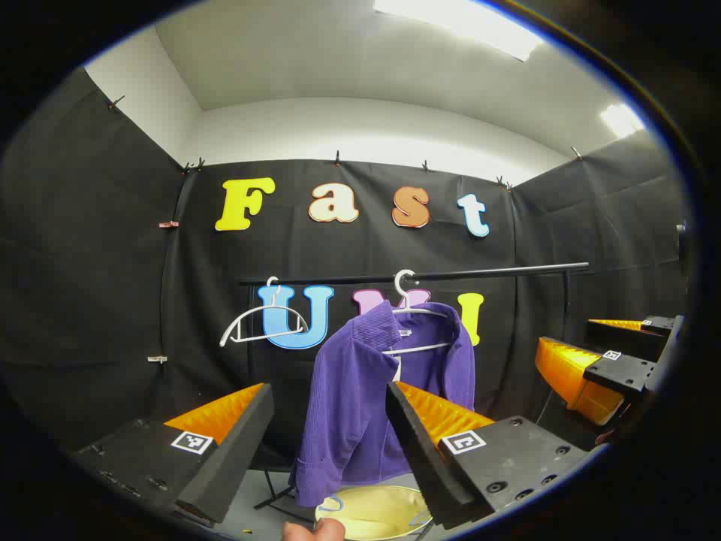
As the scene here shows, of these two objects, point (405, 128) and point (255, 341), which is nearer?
point (255, 341)

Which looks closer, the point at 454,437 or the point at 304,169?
the point at 454,437

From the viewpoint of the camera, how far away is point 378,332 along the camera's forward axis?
1.489 ft

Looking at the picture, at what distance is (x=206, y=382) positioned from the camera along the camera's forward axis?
34.05 inches

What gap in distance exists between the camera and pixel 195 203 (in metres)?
0.979

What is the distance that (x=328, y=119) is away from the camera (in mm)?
1493

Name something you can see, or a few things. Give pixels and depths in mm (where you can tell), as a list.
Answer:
- purple corduroy shirt (375, 383): 443 mm
- black rail (420, 276): 509 mm
- pale yellow hamper (372, 511)
- white hanger (409, 315)

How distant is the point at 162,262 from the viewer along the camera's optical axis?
0.859m

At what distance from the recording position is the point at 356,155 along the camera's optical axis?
1.222 m

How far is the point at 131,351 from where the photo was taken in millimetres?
583

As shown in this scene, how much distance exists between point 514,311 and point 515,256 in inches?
14.32

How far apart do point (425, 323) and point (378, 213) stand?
0.768 metres

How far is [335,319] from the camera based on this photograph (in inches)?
39.90

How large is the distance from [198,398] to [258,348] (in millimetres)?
490

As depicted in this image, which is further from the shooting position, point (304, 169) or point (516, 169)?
point (516, 169)

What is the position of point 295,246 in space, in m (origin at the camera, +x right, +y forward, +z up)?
(-0.292, 1.050, 0.123)

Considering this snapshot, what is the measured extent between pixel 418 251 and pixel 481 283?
1.328 ft

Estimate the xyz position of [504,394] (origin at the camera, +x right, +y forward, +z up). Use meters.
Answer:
(0.913, 1.092, -0.834)
